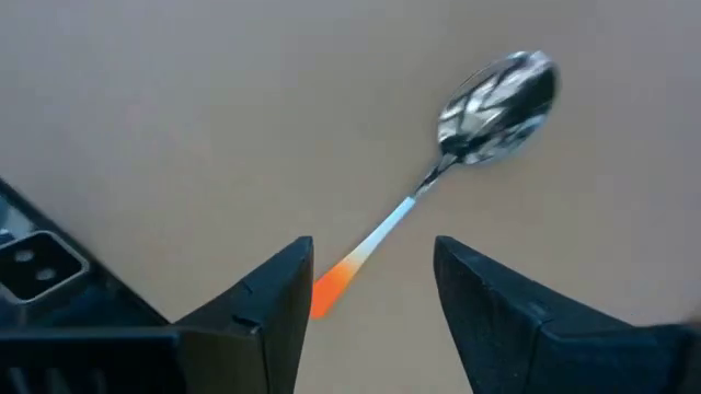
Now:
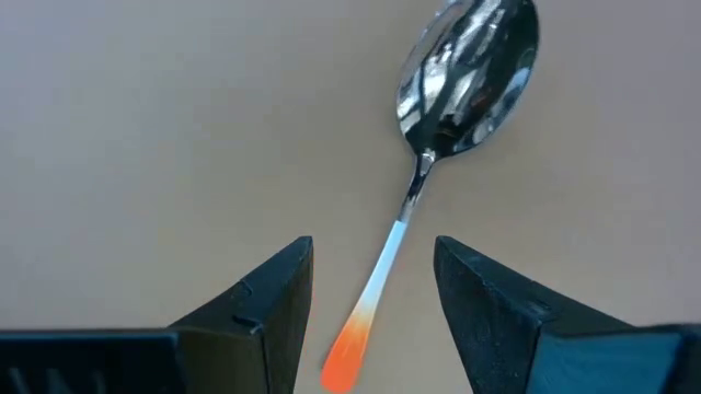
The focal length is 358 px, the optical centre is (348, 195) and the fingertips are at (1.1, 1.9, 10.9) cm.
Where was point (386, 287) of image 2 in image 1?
[381, 243]
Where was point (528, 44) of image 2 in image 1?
[544, 100]
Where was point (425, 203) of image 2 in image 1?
[434, 191]
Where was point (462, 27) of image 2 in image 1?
[505, 77]
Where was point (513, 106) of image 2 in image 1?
[526, 139]
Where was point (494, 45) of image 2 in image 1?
[521, 94]
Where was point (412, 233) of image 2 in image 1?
[417, 210]
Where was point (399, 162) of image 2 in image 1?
[426, 157]
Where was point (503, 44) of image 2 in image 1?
[526, 96]
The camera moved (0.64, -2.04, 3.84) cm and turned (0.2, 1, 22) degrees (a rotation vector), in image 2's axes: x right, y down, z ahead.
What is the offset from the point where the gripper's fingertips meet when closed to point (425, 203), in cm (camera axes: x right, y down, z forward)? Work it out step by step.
In image 1: (434, 191)
Lens distortion: small
With the camera's turn undone = (434, 191) rotated by (-0.2, -1, -22) degrees = (420, 162)
Parallax in y = 162 − 203 = -41 px
Pixels from centre = 162 − 195 = -33 px
Depth = (focal length × move down − pixels from centre × move ahead) / parallax = (358 × (-2.04) − (-33) × 3.84) / (-41) = (-730.32 − (-126.72)) / (-41) = -603.6 / (-41) = 14.7 cm
Right of the camera = (x − centre x) × depth / focal length = (425 − 348) × 14.7 / 358 = 3.2 cm
Down from the camera = (y − centre y) × depth / focal length = (203 − 195) × 14.7 / 358 = 0.3 cm
From the fingertips = (right, down, depth) − fingertips = (3.2, 0.3, 14.7) − (1.1, 1.9, 10.9) = (2.1, -1.6, 3.8) cm
If I closed now, would that point be between the fingertips? no
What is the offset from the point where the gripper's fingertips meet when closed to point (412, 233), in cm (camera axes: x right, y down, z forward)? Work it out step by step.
In image 1: (417, 210)
Lens distortion: small
With the camera's turn undone = (417, 210) rotated by (-0.2, -1, -22) degrees = (412, 185)
Parallax in y = 185 − 233 = -48 px
Pixels from centre = 185 − 195 = -10 px
Depth = (focal length × move down − pixels from centre × move ahead) / parallax = (358 × (-2.04) − (-10) × 3.84) / (-48) = (-730.32 − (-38.4)) / (-48) = -691.92 / (-48) = 14.4 cm
Right of the camera = (x − centre x) × depth / focal length = (412 − 348) × 14.4 / 358 = 2.6 cm
Down from the camera = (y − centre y) × depth / focal length = (233 − 195) × 14.4 / 358 = 1.5 cm
From the fingertips = (right, down, depth) − fingertips = (2.6, 1.5, 14.4) − (1.1, 1.9, 10.9) = (1.5, -0.4, 3.5) cm
If I closed now, would that point be between the fingertips? no
